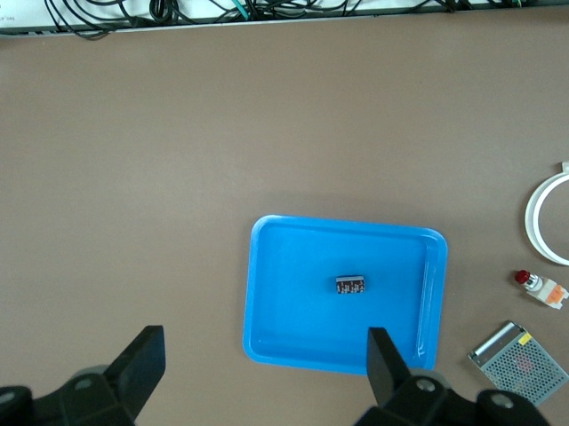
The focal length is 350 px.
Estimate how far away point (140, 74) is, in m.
0.626
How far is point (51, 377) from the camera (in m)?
0.657
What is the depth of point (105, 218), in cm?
64.0
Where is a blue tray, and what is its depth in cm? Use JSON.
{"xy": [300, 324], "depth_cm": 62.4}
